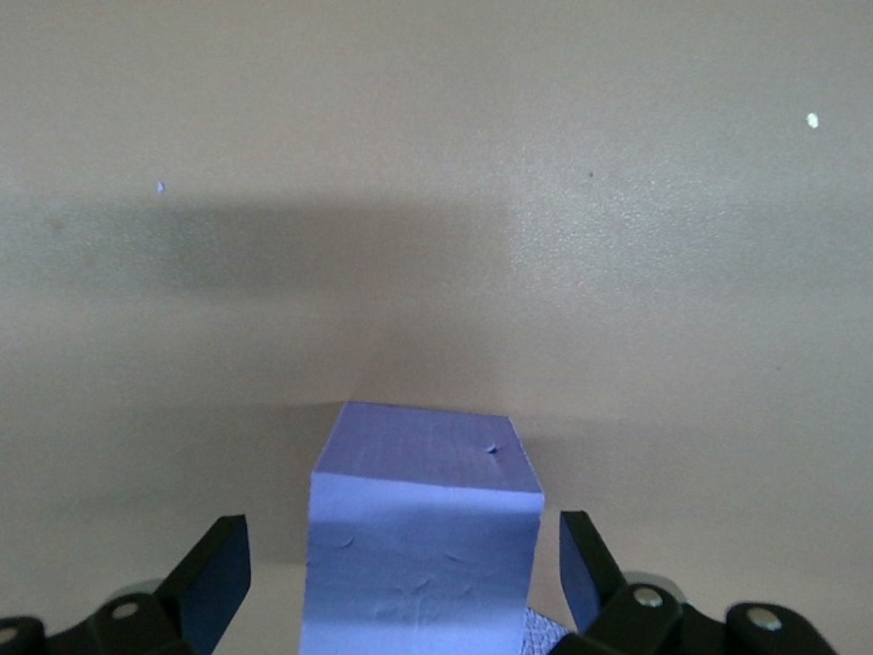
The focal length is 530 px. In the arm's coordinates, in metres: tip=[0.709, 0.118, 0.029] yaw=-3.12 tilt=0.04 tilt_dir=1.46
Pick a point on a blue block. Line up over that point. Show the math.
Blue block: pixel (426, 498)
Going straight down, the gripper lands at: (405, 521)
Gap right in the picture ≈ 0.007 m
Gap up in the picture ≈ 0.020 m
Picture right, in the arm's axes = (cos(yaw), sin(yaw)) = (cos(-3.12), sin(-3.12)) = (-1.000, -0.022)
Picture up, in the arm's axes = (-sin(yaw), cos(yaw)) = (0.022, -1.000)
Move = gap right * picture right + gap up * picture up = 0.007 * (-1.000, -0.022) + 0.020 * (0.022, -1.000) = (-0.007, -0.020) m
Target = tip + move = (0.709, 0.118) + (-0.007, -0.020) = (0.702, 0.098) m
Length of the move = sqrt((-0.007)^2 + (-0.020)^2) = 0.021 m
Lined up before the move (within 0.02 m)? 0.021 >= 0.02, so no
